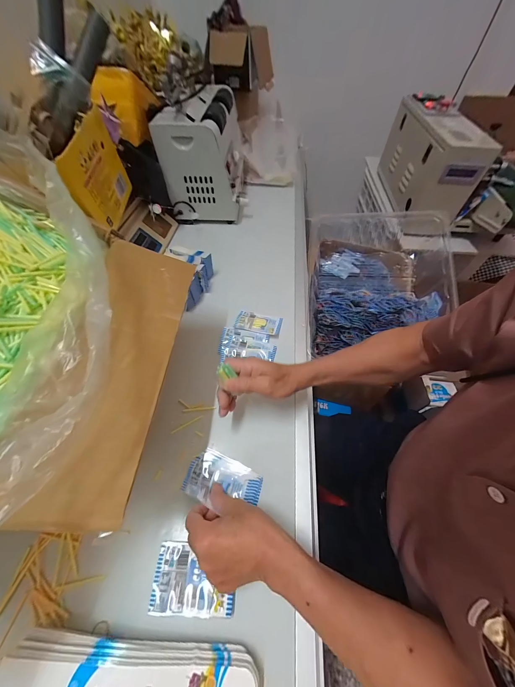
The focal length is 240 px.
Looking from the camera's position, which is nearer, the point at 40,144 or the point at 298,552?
the point at 298,552

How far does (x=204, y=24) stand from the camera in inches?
38.19

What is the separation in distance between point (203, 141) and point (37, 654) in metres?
0.93

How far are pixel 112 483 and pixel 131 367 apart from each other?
0.382ft

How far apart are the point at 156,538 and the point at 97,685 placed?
0.13m

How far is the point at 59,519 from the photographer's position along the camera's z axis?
206 millimetres

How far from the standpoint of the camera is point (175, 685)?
0.24 m

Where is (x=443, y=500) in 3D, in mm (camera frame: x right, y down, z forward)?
(173, 146, 225)

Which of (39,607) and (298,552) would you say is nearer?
(298,552)

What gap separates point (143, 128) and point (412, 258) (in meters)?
0.86

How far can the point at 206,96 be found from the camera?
0.79 m

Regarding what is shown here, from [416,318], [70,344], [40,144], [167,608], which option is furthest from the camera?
[416,318]

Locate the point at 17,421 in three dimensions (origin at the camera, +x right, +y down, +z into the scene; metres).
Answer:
(-0.203, 0.066, 0.205)

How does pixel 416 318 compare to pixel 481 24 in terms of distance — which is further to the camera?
pixel 481 24

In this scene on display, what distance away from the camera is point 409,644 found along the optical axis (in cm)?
22.0

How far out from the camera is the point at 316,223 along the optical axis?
0.74 meters

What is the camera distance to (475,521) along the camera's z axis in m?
0.19

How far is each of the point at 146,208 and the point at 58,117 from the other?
23.8cm

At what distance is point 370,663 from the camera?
0.710ft

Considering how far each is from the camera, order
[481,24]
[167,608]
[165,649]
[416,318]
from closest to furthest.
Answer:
1. [165,649]
2. [167,608]
3. [416,318]
4. [481,24]

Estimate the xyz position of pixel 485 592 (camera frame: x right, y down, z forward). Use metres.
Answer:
(0.160, 0.174, 0.169)

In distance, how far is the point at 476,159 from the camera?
26.80 inches

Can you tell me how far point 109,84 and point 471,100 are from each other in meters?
1.78
